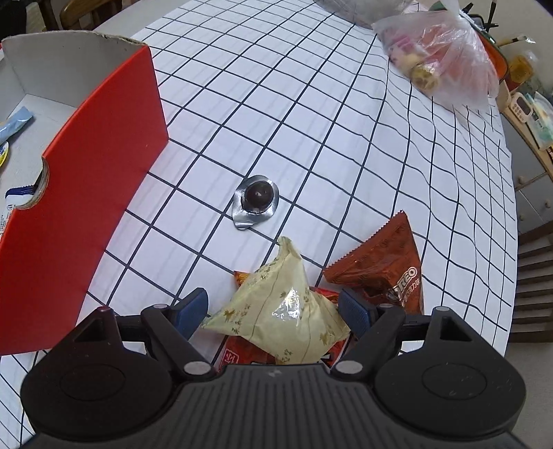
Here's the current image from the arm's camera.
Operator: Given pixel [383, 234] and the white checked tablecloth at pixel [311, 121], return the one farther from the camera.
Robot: white checked tablecloth at pixel [311, 121]
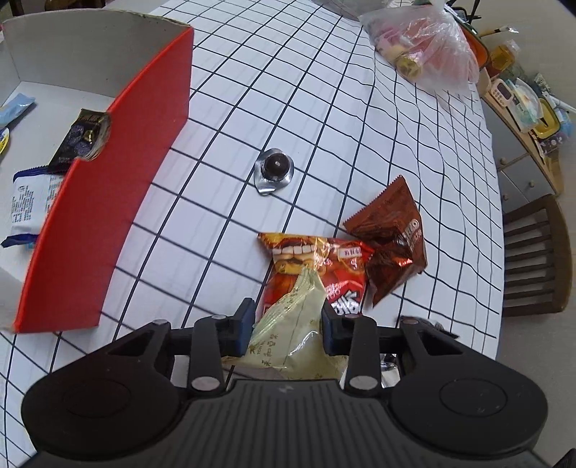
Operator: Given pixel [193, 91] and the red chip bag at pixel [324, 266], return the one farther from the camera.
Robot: pixel [193, 91]
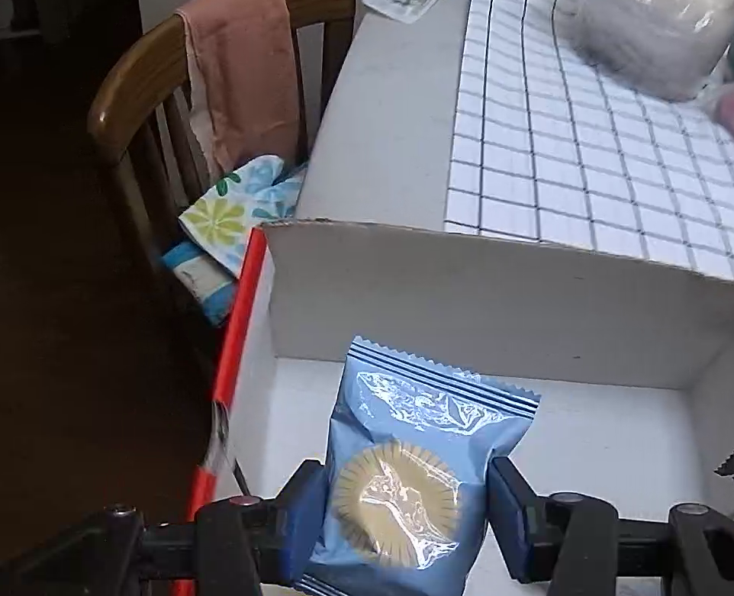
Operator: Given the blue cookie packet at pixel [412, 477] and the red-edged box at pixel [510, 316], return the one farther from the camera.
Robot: red-edged box
